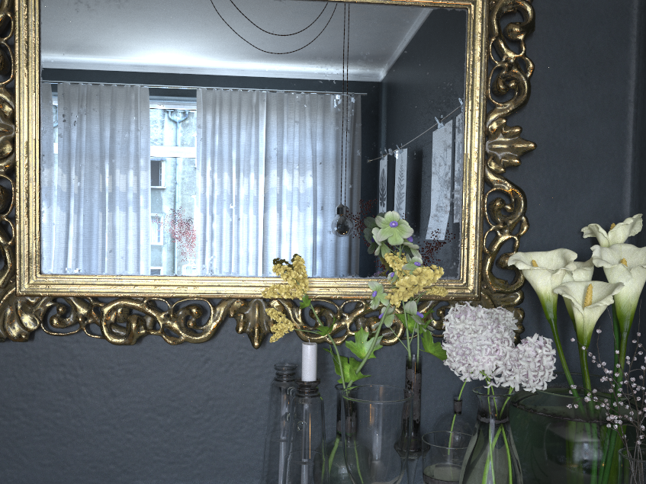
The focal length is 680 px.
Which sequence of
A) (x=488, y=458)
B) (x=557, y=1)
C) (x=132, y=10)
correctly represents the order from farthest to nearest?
(x=557, y=1) > (x=132, y=10) > (x=488, y=458)

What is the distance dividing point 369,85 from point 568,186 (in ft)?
1.47

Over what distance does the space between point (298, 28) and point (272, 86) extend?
119 mm

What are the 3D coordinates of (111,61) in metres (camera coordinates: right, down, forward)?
(-0.38, -0.33, 1.26)

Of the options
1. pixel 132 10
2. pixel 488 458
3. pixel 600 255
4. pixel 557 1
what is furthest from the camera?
pixel 557 1

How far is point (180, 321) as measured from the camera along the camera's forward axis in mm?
1261

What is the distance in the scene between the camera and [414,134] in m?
1.30

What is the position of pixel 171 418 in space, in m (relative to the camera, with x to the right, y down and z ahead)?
(-0.29, 0.34, 1.30)

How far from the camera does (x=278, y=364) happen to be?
1.28 meters

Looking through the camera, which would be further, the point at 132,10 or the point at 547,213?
the point at 547,213

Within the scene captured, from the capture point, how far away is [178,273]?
4.17 ft

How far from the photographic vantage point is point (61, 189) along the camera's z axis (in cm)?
125

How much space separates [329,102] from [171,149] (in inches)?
12.1

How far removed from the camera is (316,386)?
1138 mm

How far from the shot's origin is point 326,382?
1318 millimetres

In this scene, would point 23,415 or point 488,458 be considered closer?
point 488,458

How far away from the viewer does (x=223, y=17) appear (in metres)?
1.27

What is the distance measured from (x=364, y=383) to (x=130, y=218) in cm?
55

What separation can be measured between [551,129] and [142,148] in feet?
2.61

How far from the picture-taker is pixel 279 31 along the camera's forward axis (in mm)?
1279

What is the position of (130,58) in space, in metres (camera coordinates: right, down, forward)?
(-0.35, -0.34, 1.26)

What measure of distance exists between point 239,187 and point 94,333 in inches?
15.3

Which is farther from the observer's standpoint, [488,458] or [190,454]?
[190,454]
